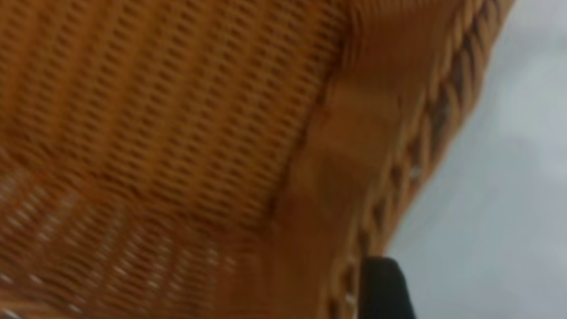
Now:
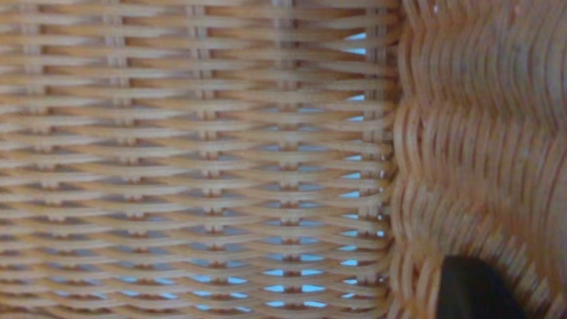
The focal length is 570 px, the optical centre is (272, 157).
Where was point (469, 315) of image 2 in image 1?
on the gripper
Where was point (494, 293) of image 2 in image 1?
on the gripper
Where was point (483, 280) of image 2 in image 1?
on the gripper
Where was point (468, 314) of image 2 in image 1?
on the gripper
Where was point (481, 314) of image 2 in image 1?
on the gripper
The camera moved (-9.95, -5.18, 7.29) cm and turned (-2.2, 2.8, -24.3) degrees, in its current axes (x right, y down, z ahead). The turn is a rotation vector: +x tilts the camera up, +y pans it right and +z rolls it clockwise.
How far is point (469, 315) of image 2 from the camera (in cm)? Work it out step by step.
Match in image 1: it moves with the camera, so can't triangulate
Depth ≈ 10.0 cm
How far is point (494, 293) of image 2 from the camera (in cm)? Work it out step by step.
Match in image 1: it moves with the camera, so can't triangulate
Depth ≈ 10.6 cm
